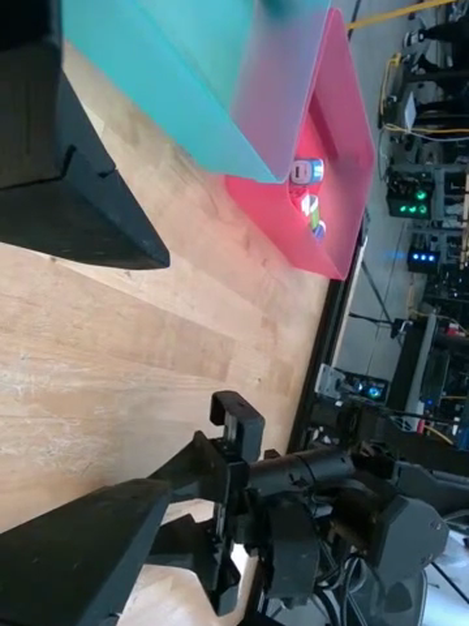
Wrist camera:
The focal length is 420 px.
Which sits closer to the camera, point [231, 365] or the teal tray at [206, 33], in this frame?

teal tray at [206, 33]

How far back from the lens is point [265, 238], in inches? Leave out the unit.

19.7

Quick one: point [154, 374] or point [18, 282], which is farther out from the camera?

point [154, 374]

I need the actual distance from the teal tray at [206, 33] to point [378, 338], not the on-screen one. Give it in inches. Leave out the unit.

178.8

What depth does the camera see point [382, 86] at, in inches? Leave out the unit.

151.0

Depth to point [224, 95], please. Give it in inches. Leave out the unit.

15.1

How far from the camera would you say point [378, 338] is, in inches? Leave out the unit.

180.2

